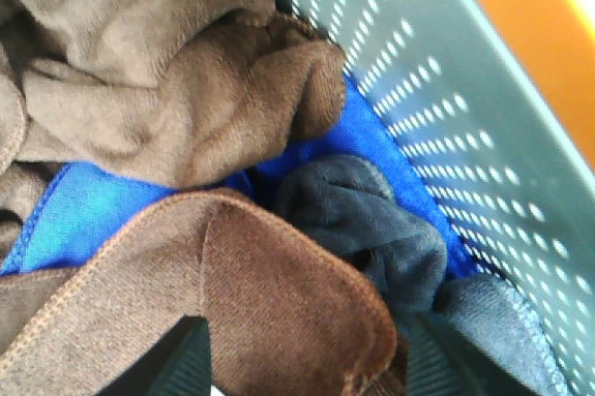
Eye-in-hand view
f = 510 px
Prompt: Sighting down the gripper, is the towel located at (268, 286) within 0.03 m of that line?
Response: yes

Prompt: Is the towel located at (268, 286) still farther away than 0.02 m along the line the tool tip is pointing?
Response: yes

